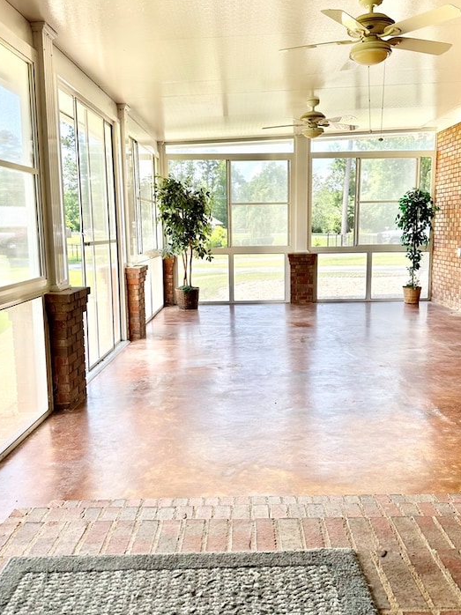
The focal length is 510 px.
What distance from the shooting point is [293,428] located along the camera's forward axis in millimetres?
3630

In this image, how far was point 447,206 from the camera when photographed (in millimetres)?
8500

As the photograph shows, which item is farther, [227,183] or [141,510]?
[227,183]

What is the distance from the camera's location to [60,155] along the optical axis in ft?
13.7

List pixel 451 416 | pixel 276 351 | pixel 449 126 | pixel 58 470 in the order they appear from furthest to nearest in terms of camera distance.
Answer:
1. pixel 449 126
2. pixel 276 351
3. pixel 451 416
4. pixel 58 470

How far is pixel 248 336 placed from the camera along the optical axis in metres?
6.72

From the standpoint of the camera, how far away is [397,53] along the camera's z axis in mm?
4586

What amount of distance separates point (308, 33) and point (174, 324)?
460cm

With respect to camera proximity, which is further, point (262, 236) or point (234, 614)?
point (262, 236)

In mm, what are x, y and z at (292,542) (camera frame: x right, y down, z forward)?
(248, 941, 2069)

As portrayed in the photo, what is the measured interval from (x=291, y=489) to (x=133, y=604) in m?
1.24

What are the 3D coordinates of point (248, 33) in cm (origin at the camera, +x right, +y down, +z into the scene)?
(14, -216, 402)

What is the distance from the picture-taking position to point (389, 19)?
3.31m

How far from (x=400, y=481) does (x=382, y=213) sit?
7.22m

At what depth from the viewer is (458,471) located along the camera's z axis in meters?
2.94

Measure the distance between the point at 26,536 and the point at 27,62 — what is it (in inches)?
126

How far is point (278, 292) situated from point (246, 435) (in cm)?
632

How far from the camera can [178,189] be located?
8453 mm

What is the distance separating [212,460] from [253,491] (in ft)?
1.51

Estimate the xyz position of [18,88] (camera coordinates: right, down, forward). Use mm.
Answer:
(-1481, -1536, 3626)

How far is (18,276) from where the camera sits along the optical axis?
3.60 metres

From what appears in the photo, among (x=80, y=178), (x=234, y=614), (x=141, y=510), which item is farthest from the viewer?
(x=80, y=178)

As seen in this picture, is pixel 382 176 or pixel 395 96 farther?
pixel 382 176
